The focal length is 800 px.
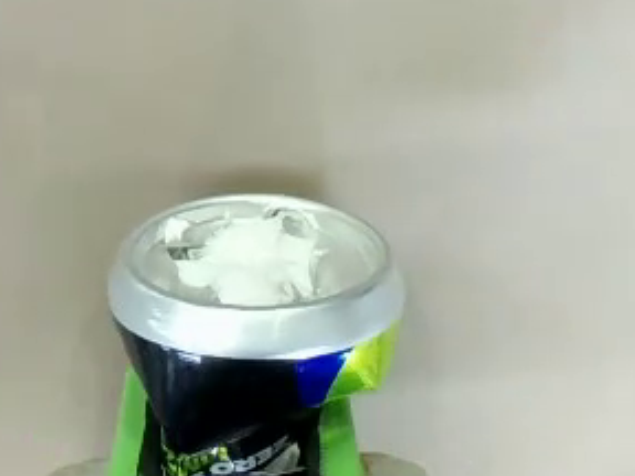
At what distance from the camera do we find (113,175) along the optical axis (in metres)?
0.151

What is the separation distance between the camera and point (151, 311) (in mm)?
115

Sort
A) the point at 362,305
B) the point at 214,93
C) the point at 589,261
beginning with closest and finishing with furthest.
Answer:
the point at 362,305
the point at 214,93
the point at 589,261

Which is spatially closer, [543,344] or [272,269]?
[272,269]

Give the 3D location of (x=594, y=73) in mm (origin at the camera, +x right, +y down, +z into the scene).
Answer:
(58, -33, 158)

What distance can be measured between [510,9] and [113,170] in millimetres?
84

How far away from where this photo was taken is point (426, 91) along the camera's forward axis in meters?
0.154

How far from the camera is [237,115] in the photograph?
0.494 ft

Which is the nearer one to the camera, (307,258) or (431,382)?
(307,258)

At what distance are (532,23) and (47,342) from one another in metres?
0.120

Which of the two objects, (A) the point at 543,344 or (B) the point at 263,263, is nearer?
(B) the point at 263,263

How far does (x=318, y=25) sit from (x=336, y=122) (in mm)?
19

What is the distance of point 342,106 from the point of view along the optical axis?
6.02 inches

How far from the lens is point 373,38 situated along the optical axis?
0.488 ft

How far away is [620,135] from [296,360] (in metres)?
0.093

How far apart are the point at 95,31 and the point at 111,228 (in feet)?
0.128

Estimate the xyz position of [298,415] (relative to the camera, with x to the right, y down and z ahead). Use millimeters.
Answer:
(-2, 28, 124)

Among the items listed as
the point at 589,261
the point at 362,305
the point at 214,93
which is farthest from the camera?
the point at 589,261

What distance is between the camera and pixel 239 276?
124 millimetres

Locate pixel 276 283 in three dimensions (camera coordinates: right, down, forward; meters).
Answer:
(-0.006, 0.007, 0.123)

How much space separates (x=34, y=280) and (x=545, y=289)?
111 mm

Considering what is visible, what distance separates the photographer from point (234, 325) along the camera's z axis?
0.114 meters

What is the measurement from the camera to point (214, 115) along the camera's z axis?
0.492ft
